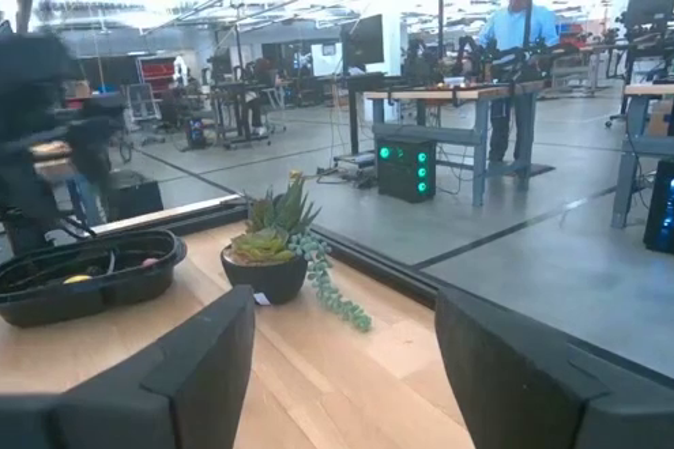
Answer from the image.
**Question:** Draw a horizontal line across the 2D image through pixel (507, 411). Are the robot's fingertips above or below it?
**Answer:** above

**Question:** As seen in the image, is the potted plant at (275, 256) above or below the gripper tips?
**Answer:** above

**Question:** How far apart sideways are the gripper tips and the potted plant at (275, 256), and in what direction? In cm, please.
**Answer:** 4.2 centimetres to the left

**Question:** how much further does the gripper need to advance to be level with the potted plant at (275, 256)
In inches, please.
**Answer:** roughly 13.8 inches

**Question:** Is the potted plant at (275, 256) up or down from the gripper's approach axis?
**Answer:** down

